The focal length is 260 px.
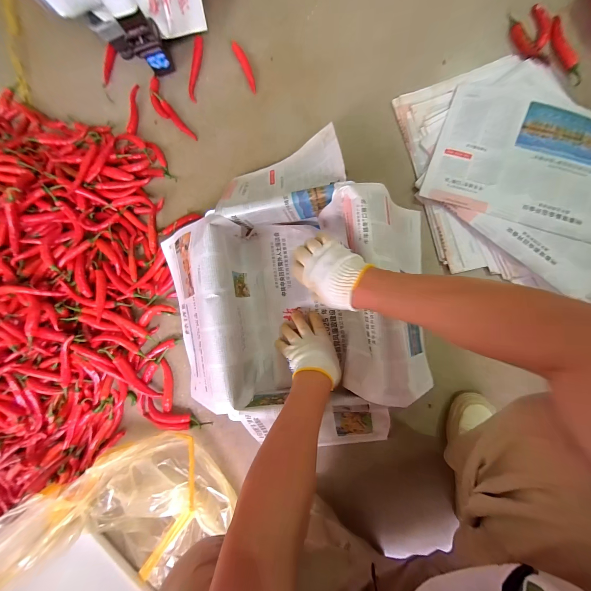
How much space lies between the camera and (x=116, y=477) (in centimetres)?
61.7

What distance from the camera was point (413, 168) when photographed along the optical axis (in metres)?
0.583

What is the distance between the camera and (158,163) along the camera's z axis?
690 millimetres

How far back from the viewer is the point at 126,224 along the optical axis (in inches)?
26.63

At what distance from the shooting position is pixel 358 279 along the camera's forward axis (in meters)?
0.374

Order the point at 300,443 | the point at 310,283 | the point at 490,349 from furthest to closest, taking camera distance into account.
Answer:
the point at 310,283 > the point at 300,443 > the point at 490,349

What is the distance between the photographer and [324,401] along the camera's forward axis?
395mm

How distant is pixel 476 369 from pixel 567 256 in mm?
276

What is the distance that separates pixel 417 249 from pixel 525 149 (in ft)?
0.925

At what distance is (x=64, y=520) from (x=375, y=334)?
784 mm

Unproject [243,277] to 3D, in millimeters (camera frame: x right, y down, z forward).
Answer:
(-121, -41, 600)

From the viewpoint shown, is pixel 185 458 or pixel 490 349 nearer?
pixel 490 349

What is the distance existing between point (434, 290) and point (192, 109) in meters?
0.744

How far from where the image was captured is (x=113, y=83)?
0.713m

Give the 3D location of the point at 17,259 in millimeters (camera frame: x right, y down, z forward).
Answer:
(-694, -90, 648)

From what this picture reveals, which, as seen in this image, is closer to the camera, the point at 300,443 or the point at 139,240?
the point at 300,443

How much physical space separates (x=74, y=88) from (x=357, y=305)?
1202 mm

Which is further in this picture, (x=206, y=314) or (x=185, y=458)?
(x=185, y=458)

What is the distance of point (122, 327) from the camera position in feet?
2.115

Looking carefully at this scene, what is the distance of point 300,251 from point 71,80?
1.060m

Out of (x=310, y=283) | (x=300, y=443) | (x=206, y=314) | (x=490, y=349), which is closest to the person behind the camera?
(x=490, y=349)

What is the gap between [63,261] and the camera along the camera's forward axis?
2.179 feet

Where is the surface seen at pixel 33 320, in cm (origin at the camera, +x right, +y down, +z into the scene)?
(-62.8, 6.0, 62.2)
